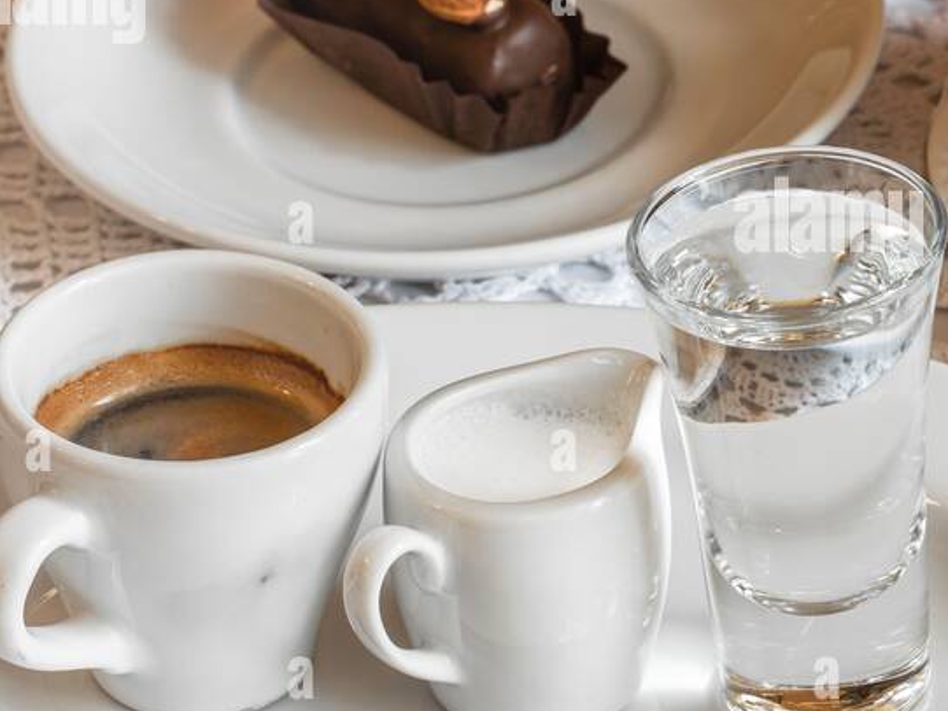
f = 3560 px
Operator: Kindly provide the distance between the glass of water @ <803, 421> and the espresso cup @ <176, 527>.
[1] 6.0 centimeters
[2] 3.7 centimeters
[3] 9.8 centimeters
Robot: 3
